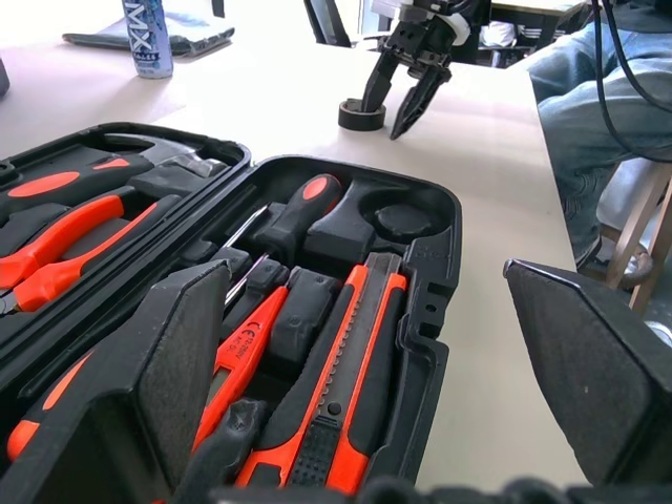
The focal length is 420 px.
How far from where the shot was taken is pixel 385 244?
243 mm

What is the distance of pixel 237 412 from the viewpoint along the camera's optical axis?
0.495 ft

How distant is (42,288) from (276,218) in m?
0.129

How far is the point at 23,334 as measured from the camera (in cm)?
16.3

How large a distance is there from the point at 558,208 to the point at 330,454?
28.8cm

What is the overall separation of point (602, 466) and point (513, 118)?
0.500 metres

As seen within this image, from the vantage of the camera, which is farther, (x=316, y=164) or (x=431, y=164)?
(x=431, y=164)

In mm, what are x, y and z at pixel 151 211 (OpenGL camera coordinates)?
(-105, 23, -239)

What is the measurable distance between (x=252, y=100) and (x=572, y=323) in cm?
47.6

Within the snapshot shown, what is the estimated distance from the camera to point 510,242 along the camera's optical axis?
0.293 m

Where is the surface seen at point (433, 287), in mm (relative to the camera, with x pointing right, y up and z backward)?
(47, -17, -200)

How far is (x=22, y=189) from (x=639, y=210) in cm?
135.3

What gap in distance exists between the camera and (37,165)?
0.285 m

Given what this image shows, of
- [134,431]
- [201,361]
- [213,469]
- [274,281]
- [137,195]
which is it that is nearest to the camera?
[134,431]

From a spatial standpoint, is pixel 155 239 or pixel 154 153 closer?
pixel 155 239

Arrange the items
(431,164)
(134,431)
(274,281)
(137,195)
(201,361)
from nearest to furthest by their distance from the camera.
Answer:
(134,431) → (201,361) → (274,281) → (137,195) → (431,164)

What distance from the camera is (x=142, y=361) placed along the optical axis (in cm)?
6.1

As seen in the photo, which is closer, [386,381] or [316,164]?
[386,381]

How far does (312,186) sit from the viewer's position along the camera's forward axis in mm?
273

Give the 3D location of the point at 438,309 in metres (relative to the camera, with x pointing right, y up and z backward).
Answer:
(0.046, -0.025, -0.185)

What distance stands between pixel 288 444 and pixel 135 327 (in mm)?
93

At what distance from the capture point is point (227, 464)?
5.30 inches

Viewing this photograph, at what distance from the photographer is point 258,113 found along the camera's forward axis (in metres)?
0.454
